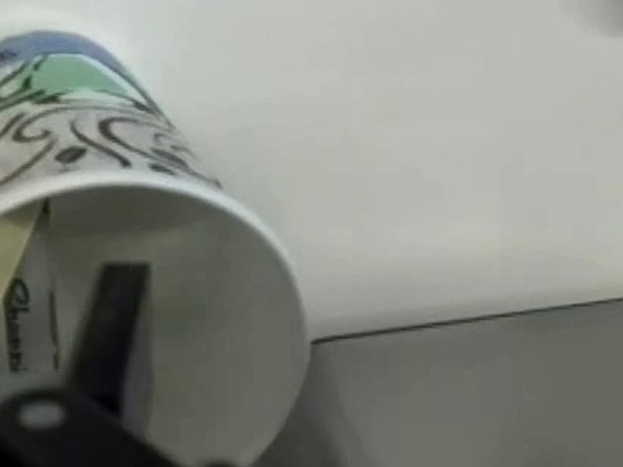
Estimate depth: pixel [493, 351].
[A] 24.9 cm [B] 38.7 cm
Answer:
[B] 38.7 cm
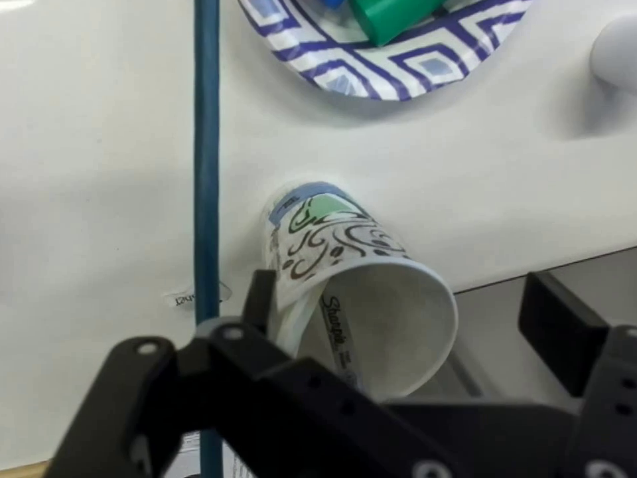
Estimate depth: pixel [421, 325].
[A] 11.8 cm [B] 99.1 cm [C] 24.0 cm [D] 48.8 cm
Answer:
[C] 24.0 cm
